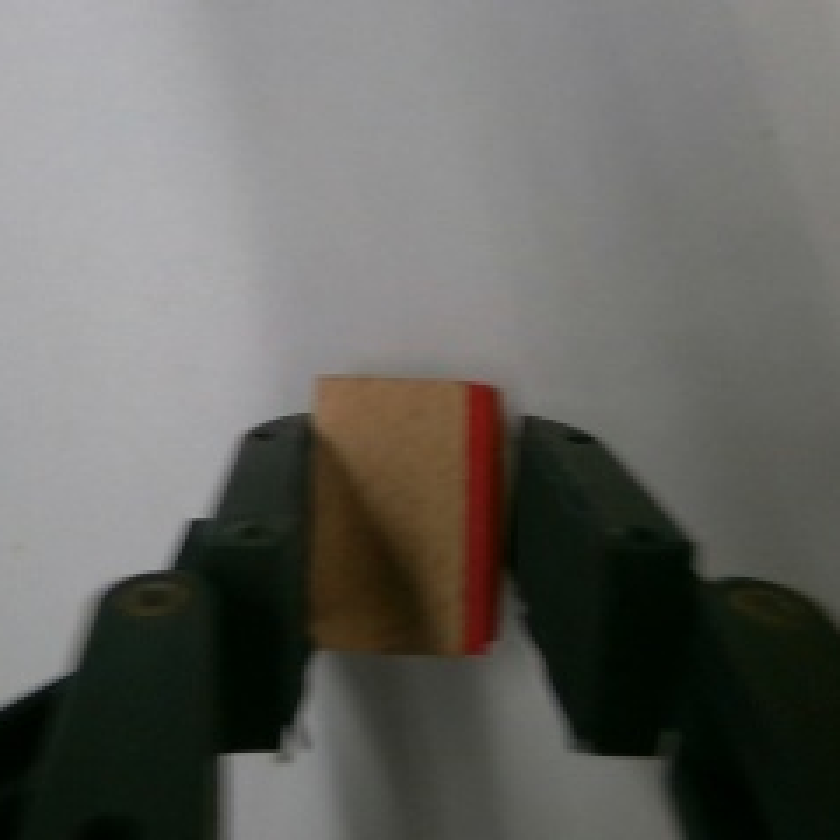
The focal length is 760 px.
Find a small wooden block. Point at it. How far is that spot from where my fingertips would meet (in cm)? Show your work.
Where the fingertips would meet: at (398, 464), depth ≈ 11.2 cm
Small wooden block: at (393, 512), depth ≈ 8.2 cm
Forward = object depth - fingertip depth = 8.2 - 11.2 = -3.0 cm
Right of the fingertips ≈ -0.3 cm
Down from the fingertips ≈ 0.4 cm
Distance = √(forward² + right² + down²) = √((-3.0)² + (-0.3)² + 0.4²) = 3.0 cm
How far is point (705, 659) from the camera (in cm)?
6.3
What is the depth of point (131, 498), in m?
0.116
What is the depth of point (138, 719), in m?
0.052
